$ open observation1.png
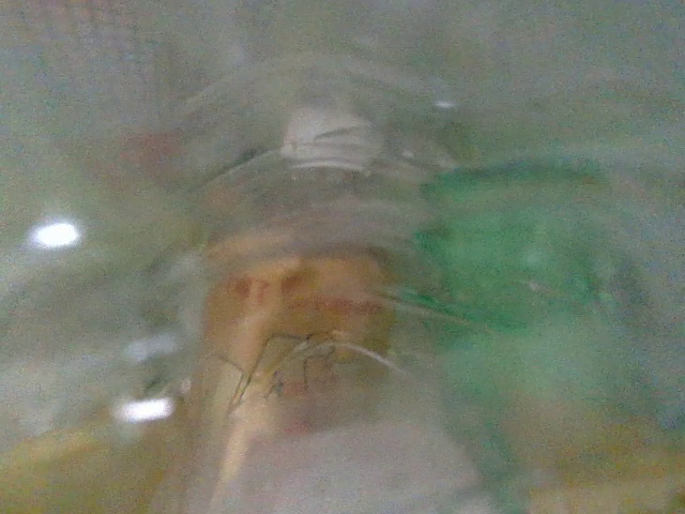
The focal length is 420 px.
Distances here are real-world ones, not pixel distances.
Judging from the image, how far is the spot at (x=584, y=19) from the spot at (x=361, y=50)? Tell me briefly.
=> Around 8.8 cm.
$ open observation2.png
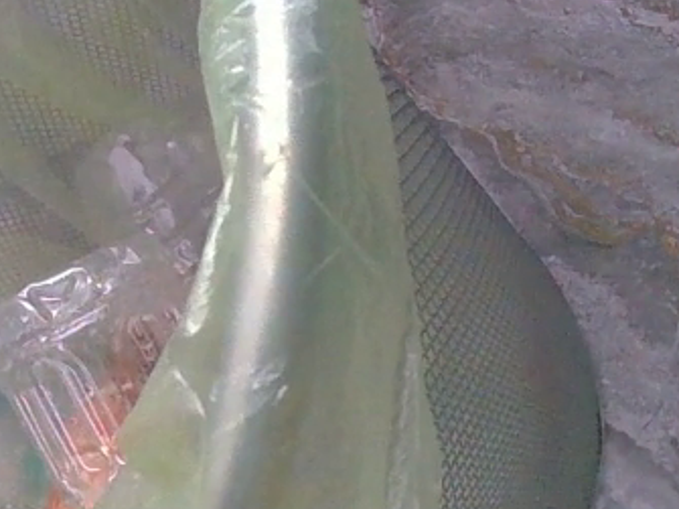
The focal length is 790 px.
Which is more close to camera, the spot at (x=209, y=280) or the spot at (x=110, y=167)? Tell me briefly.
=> The spot at (x=209, y=280), it seems.
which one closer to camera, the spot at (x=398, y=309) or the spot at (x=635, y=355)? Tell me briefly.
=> The nearer one is the spot at (x=398, y=309).
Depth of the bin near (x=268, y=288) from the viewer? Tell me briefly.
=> Depth: 7.3 cm.
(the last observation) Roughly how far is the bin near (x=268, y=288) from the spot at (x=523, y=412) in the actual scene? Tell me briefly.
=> Straight line: 15.1 cm.
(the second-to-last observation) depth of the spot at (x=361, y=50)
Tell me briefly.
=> Its depth is about 17.2 cm.
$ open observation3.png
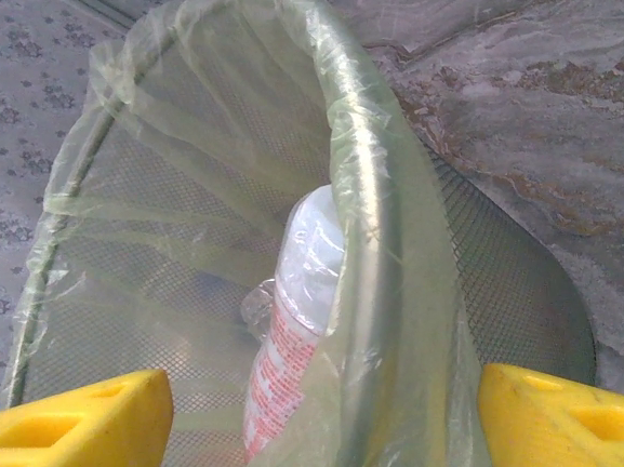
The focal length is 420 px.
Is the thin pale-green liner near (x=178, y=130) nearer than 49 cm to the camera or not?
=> yes
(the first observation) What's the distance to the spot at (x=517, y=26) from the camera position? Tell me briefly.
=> Looks like 16.4 cm.
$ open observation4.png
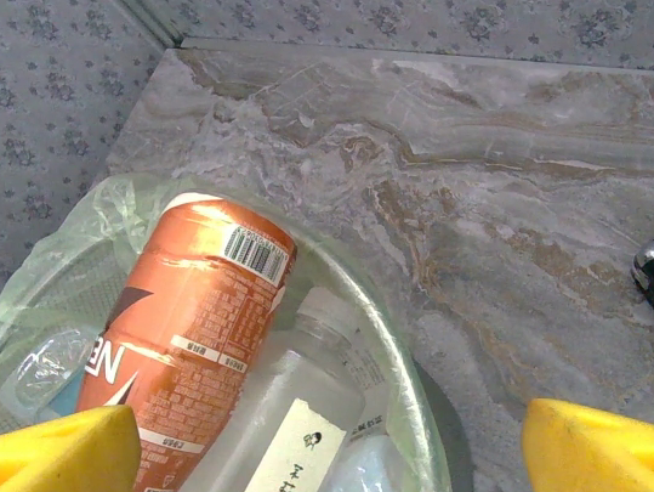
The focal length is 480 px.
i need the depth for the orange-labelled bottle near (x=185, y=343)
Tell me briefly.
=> 16.0 cm, roughly.
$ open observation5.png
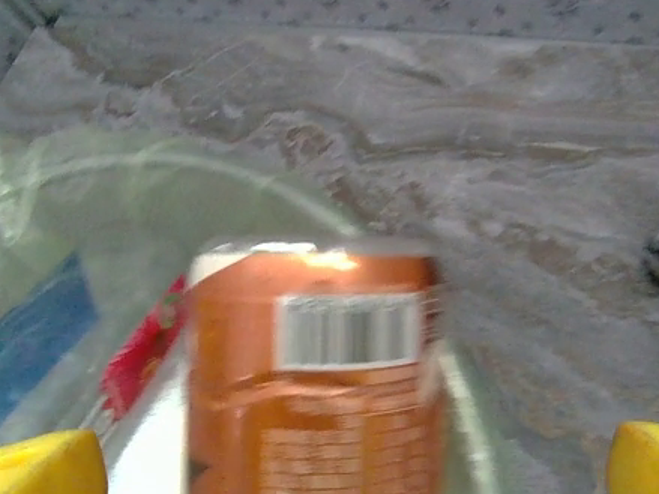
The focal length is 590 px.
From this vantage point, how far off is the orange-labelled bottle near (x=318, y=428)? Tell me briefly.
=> It's 11.8 cm away.
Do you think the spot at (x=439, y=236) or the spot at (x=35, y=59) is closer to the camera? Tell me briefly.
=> The spot at (x=439, y=236) is closer to the camera.
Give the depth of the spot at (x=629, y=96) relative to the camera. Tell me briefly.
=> 47.7 cm.
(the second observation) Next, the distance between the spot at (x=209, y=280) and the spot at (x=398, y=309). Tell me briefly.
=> Estimated: 2.6 cm.
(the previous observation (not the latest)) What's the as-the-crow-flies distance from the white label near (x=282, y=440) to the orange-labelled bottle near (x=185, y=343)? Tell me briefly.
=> Looks like 6.1 cm.
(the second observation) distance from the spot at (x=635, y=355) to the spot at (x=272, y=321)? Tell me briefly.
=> approx 28.6 cm
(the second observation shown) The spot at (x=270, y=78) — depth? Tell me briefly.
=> Roughly 7.8 cm from the viewpoint.
